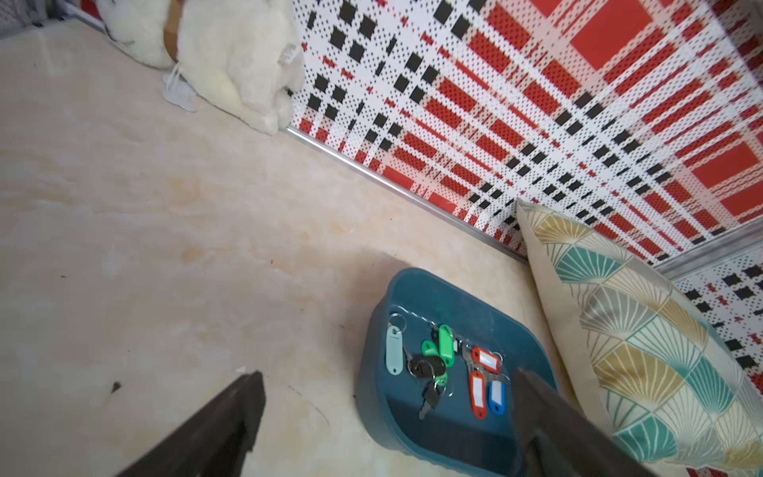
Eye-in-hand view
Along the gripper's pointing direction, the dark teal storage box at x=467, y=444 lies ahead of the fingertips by 102 millimeters.
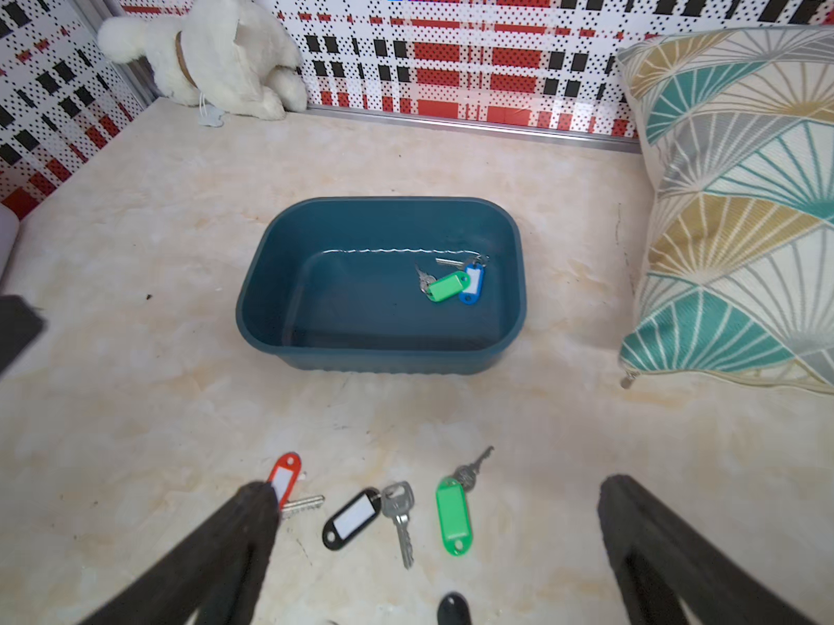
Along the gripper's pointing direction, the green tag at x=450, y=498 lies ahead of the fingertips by 121 millimeters.
